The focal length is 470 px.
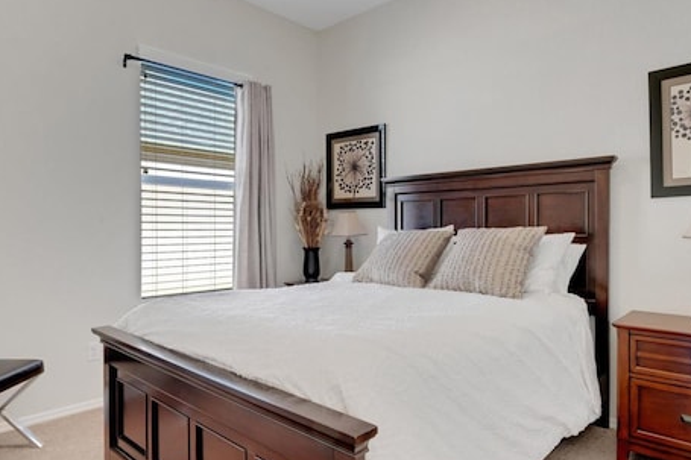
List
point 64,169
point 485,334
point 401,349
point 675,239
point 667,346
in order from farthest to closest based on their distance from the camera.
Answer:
point 64,169 → point 675,239 → point 667,346 → point 485,334 → point 401,349

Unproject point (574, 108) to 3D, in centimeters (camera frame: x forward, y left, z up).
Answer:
(284, -140, 74)

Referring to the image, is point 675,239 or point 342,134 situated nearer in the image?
point 675,239

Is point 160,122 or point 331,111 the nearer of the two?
point 160,122

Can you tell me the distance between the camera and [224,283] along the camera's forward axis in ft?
12.5

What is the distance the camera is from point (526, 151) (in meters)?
3.05

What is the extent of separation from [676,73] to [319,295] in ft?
7.26

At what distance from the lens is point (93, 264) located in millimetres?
3079

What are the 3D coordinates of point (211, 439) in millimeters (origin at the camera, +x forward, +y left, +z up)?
(1564, 443, -697)

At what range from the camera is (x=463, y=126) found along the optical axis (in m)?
3.39

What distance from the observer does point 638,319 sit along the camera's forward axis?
2243 mm

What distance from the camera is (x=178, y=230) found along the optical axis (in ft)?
11.6

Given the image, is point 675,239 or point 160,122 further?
point 160,122

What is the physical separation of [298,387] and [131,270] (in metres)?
2.39

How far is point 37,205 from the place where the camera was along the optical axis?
2843 mm

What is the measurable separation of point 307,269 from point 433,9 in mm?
2286

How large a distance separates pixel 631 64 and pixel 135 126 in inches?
123

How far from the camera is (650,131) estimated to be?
2.54m

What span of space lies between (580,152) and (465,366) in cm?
192

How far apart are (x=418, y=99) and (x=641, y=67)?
1.53 meters

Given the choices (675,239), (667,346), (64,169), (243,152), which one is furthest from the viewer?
(243,152)

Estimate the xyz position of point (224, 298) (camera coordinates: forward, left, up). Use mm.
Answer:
(2323, 595, -337)

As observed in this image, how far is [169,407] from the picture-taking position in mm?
1776
